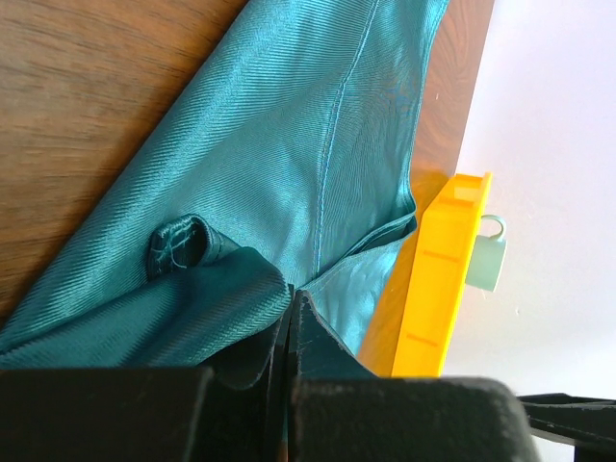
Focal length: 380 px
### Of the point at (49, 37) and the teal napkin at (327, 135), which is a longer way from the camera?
It would be the teal napkin at (327, 135).

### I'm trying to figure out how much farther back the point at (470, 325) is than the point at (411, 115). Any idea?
Depth difference is 50.2 centimeters.

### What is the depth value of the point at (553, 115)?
The point at (553, 115) sits about 65.9 centimeters away.

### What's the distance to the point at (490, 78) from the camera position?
About 69.5 centimeters.

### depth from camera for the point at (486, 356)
Around 76.5 centimeters.

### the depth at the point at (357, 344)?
Depth: 25.7 centimeters.

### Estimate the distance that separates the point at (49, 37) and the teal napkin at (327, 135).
The distance is about 11.1 centimeters.

